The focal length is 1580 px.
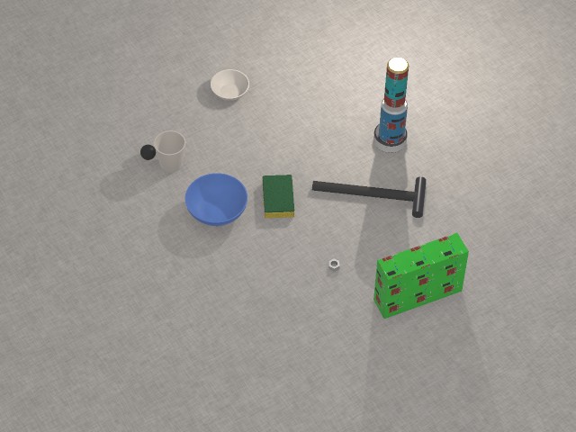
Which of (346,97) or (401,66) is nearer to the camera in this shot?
(401,66)

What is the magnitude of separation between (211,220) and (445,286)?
23.77 inches

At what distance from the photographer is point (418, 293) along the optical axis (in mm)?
3701

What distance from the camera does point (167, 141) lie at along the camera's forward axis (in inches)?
156.76

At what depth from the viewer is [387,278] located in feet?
11.810

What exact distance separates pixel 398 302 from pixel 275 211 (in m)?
0.404

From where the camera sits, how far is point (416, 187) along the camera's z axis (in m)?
3.938

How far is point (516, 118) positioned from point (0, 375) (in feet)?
4.853

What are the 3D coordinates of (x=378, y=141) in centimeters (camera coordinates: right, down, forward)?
(23.0, -18.9, 401.6)

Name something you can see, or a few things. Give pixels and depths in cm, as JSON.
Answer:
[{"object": "bowl", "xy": [216, 199], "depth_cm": 393.3}, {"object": "box", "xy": [420, 275], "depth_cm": 364.3}]

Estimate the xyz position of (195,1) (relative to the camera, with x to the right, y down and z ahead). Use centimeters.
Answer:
(-25.4, -59.1, 435.1)

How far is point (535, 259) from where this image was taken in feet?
12.586

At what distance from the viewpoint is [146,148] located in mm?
3983

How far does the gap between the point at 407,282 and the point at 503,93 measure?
0.763 meters

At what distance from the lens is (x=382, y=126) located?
396.6cm

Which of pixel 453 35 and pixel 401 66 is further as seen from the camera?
pixel 453 35

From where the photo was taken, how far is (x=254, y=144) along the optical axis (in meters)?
4.046

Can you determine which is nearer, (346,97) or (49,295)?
(49,295)
